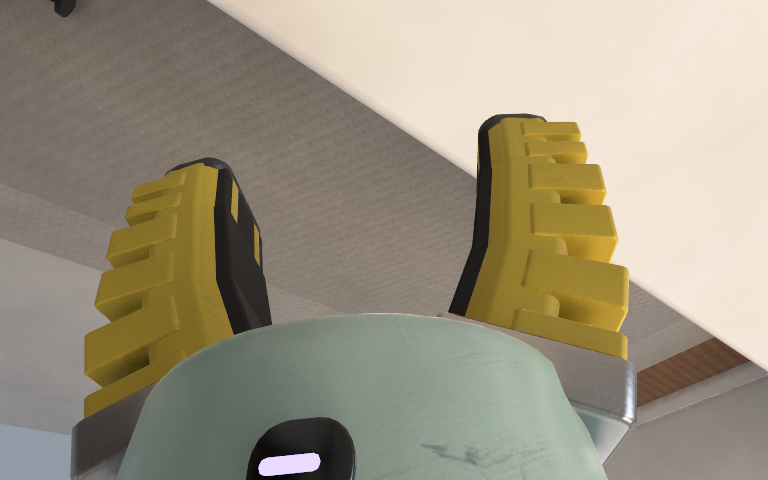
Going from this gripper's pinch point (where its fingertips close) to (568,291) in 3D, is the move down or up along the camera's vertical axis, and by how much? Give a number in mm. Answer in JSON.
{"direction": "down", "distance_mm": 20}

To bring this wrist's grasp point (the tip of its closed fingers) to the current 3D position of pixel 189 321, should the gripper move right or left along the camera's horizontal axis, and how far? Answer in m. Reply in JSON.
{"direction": "left", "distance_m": 0.028}

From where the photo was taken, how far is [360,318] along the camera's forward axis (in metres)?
0.047

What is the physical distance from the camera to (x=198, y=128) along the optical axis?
1.061 metres

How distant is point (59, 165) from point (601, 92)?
133.5 centimetres

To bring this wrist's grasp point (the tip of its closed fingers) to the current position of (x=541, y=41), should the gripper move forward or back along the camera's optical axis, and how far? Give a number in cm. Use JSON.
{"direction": "forward", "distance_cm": 13.9}

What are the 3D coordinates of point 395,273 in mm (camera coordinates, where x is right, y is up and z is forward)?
(42, -123, 1495)

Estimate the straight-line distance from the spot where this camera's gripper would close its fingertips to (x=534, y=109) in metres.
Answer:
0.220

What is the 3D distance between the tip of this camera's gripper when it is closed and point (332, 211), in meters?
1.172

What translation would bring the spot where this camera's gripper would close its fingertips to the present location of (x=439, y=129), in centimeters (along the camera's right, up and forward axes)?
(4.7, 6.8, 17.7)

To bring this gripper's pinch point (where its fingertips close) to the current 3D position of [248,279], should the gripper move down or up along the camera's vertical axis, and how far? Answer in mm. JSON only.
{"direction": "down", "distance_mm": 21}

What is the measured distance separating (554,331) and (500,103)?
0.833ft

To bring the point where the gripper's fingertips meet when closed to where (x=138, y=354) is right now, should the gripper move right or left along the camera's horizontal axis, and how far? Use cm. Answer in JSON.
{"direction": "left", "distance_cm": 3.5}

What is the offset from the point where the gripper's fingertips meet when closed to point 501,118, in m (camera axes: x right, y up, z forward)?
(0.038, 0.020, -0.011)

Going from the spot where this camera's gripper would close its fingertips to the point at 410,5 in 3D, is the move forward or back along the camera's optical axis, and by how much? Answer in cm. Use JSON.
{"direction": "forward", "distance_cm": 12.1}

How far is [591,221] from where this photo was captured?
7.5 centimetres

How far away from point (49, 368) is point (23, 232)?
92.0cm

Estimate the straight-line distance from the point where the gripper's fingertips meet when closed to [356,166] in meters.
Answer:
1.070

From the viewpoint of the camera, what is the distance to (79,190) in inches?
46.23

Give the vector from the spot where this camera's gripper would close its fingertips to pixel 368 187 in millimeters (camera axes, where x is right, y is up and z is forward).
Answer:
(-40, 146, 1102)
